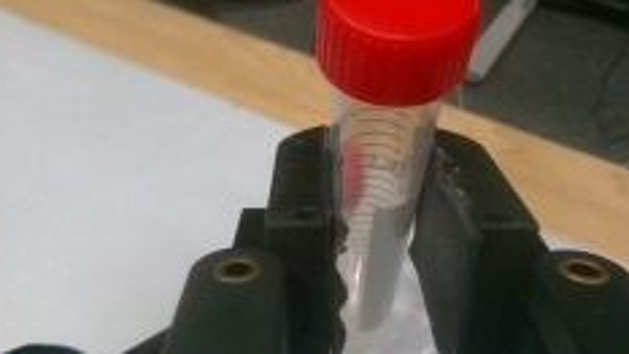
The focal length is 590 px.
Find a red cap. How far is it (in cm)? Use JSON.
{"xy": [395, 33], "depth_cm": 5.7}
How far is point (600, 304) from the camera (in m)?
0.06
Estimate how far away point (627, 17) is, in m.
1.68
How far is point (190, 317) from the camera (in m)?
0.06
